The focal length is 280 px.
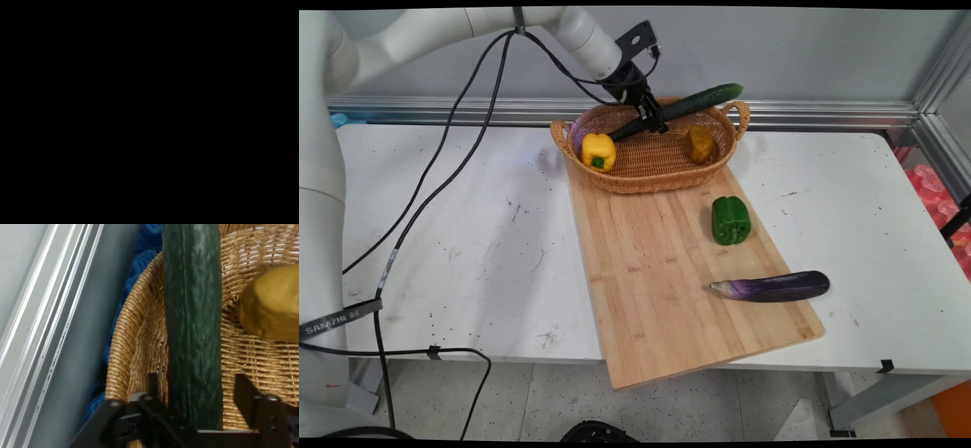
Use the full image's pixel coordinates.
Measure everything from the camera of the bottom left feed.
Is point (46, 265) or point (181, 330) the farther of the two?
point (46, 265)

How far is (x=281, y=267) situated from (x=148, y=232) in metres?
0.427

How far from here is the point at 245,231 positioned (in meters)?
0.255

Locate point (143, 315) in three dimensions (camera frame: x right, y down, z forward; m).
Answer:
(-0.005, -0.016, 0.225)

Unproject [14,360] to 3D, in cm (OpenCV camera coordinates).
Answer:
(-18.6, 3.5, 39.1)

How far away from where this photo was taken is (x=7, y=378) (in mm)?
387

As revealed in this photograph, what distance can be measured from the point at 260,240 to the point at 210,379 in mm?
150

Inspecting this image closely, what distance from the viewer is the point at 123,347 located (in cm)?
20.7

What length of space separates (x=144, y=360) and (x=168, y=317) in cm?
5.2

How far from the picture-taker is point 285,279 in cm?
21.2

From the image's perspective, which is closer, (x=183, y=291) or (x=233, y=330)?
(x=183, y=291)

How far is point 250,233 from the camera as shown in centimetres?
25.6

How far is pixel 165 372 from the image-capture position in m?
0.240

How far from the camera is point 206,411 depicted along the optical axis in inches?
7.03

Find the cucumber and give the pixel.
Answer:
[194, 326]

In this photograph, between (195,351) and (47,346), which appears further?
(47,346)

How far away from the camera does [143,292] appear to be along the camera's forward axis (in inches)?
8.72
